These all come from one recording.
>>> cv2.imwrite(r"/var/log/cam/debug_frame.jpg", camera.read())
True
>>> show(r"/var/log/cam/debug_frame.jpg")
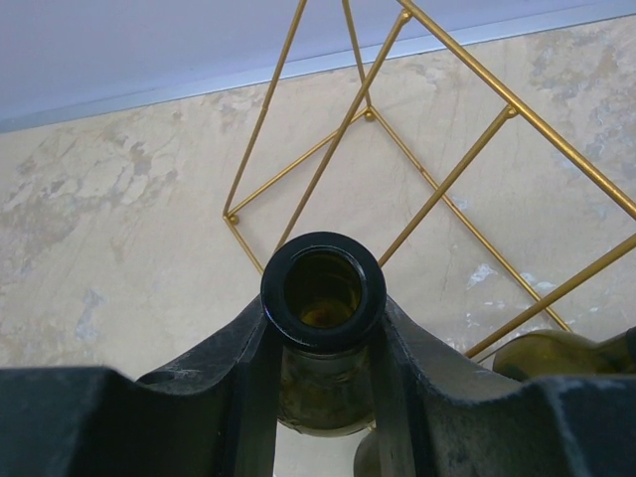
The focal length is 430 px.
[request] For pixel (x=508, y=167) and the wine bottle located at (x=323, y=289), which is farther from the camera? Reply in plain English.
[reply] Pixel (x=508, y=167) is further.
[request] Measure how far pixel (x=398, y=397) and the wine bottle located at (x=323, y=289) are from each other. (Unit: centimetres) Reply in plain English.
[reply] About 4.3 centimetres.
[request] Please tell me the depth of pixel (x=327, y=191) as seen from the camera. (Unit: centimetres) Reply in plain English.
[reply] I'd estimate 45.9 centimetres.
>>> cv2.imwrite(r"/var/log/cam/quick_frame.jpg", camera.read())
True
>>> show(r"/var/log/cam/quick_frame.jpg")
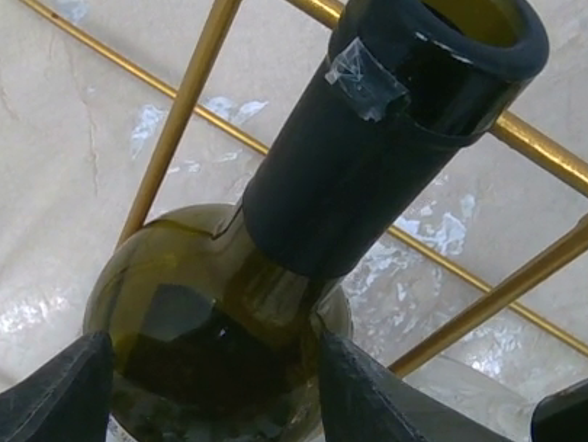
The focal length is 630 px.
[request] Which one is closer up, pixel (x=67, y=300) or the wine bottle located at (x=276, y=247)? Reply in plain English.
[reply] The closer one is the wine bottle located at (x=276, y=247).
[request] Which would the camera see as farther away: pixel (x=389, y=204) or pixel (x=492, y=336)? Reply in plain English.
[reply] Pixel (x=492, y=336) is more distant.
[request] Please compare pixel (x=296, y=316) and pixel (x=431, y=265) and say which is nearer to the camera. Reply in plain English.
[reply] The nearer one is pixel (x=296, y=316).
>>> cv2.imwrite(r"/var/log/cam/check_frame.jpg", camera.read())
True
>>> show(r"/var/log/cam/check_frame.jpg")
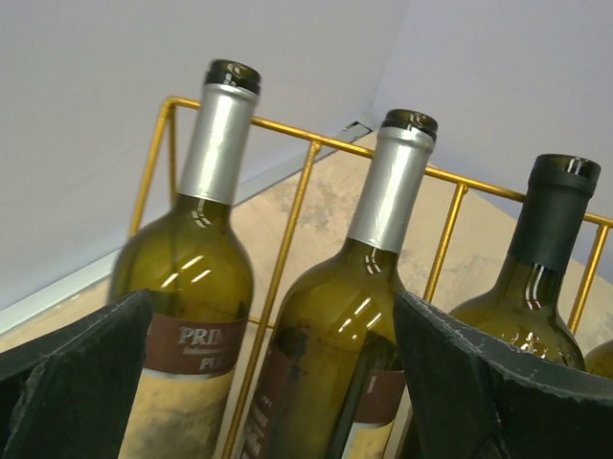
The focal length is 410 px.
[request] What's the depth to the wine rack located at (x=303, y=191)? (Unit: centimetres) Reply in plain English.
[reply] Approximately 22.7 centimetres.
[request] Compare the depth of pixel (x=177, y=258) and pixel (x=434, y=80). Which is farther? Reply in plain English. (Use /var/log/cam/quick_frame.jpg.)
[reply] Pixel (x=177, y=258), I'd say.
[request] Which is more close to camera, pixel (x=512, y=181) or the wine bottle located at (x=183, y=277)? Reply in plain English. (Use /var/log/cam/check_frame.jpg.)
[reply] Closer: the wine bottle located at (x=183, y=277)
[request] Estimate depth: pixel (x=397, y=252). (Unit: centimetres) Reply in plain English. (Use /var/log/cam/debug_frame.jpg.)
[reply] That's 42.0 centimetres.
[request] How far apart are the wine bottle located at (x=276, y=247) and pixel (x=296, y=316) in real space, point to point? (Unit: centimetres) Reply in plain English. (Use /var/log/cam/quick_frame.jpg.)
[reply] Just about 2.0 centimetres.
